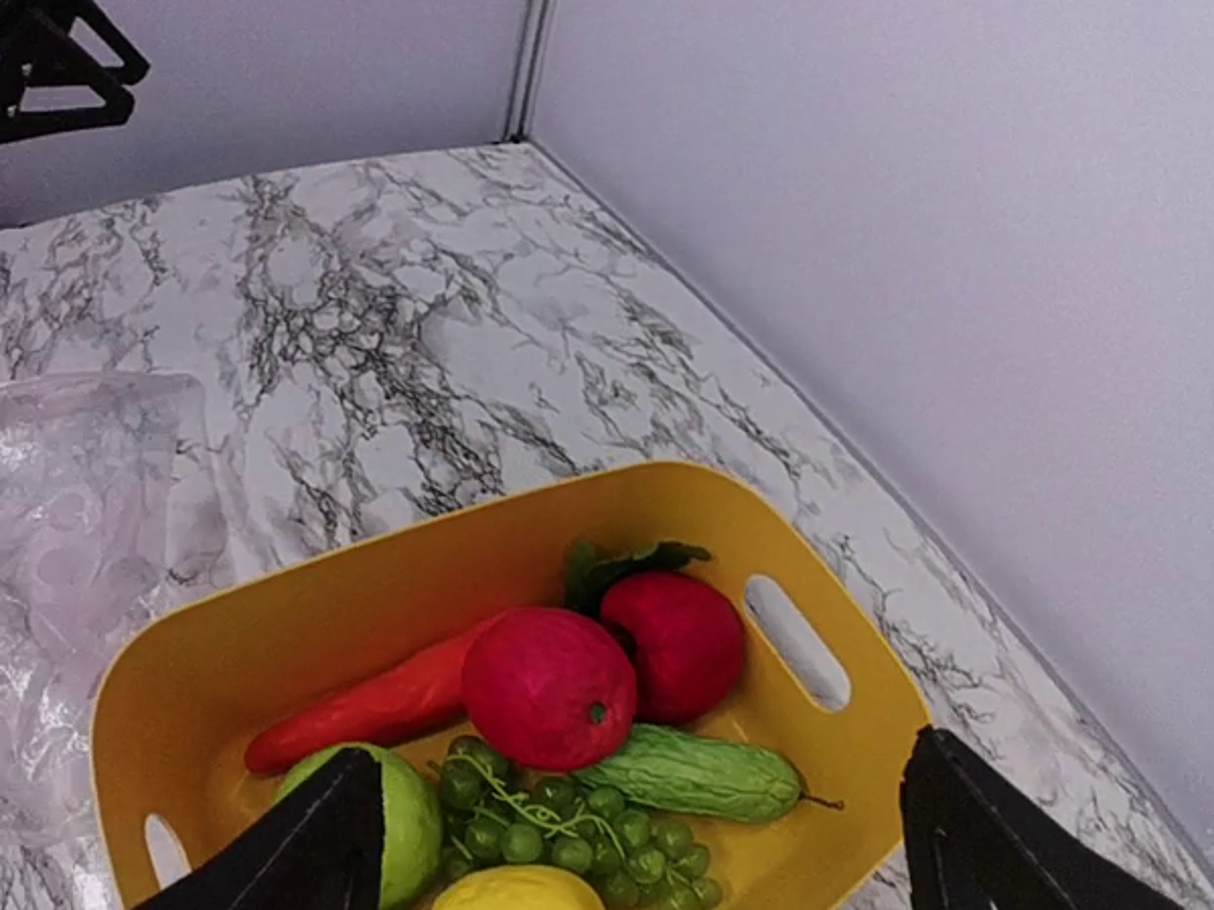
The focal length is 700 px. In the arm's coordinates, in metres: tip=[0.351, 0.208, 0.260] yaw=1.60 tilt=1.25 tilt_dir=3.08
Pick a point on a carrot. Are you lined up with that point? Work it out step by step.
Carrot: at (416, 698)
Where the gripper would land if it went straight down: (507, 908)
Offset right in the image ≈ -0.046 m
Offset up in the image ≈ 0.098 m
Image right, in the arm's axes = (cos(yaw), sin(yaw)) = (cos(1.60), sin(1.60)) = (-0.029, 1.000)
Image up, in the arm's axes = (-sin(yaw), cos(yaw)) = (-1.000, -0.029)
Move = offset right · image right + offset up · image up = -0.046 · (-0.029, 1.000) + 0.098 · (-1.000, -0.029) = (-0.097, -0.049) m
Goal = tip + move = (0.351, 0.208) + (-0.097, -0.049) = (0.254, 0.159) m
Distance to move = √((-0.097)² + (-0.049)²) = 0.109 m
Lined up (within 0.02 m)? 0.109 ≥ 0.02, so no
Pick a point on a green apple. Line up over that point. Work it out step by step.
Green apple: at (412, 813)
Where the gripper would land if it went straight down: (507, 908)
Offset right in the image ≈ -0.039 m
Offset up in the image ≈ 0.034 m
Image right, in the arm's axes = (cos(yaw), sin(yaw)) = (cos(1.60), sin(1.60)) = (-0.029, 1.000)
Image up, in the arm's axes = (-sin(yaw), cos(yaw)) = (-1.000, -0.029)
Move = offset right · image right + offset up · image up = -0.039 · (-0.029, 1.000) + 0.034 · (-1.000, -0.029) = (-0.033, -0.040) m
Goal = tip + move = (0.351, 0.208) + (-0.033, -0.040) = (0.318, 0.168) m
Distance to move = √((-0.033)² + (-0.040)²) = 0.052 m
Already lined up (within 0.02 m)? 0.052 ≥ 0.02, so no
